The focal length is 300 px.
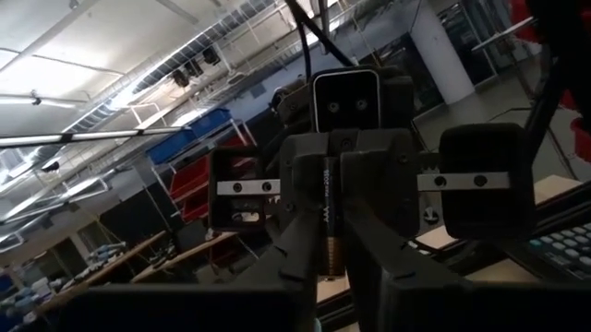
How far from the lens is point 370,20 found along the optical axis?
4626mm

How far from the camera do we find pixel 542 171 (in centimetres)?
217.3

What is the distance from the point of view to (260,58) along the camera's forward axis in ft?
14.801

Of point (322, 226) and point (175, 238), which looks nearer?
point (322, 226)

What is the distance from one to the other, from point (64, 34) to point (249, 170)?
12.394ft

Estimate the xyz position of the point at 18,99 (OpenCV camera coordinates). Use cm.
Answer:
(-305.6, -76.3, 324.9)

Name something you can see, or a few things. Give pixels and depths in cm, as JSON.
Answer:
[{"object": "battery", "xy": [331, 214], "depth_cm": 9.8}]

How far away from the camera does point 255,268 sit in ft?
0.207

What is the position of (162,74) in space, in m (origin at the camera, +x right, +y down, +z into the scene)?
(-1.790, -1.258, 3.961)

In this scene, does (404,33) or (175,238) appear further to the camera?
(404,33)

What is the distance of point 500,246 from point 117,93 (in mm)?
4425

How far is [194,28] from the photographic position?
3670 mm

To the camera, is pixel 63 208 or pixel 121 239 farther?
pixel 63 208

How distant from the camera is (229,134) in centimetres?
362.2

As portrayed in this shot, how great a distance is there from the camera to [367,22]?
4626mm

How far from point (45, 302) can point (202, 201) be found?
65.85 inches

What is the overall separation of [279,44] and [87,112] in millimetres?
2784

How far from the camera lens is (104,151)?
4481mm
